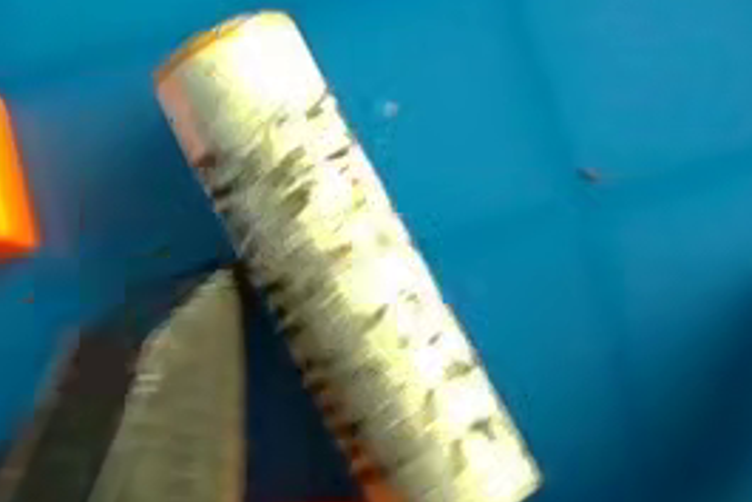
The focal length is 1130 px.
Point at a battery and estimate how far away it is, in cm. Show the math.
Pixel: (344, 282)
Endpoints: (278, 315), (413, 244)
Size in the image = sqrt((413 - 278)^2 + (315 - 244)^2) = 153 px
Physical size: about 1.3 cm
Depth = focal length * physical size / size in the image = 1130 * 1.3 / 153 = 9.6 cm
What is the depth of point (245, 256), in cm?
9.8
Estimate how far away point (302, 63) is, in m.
0.10
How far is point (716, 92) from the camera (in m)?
0.11
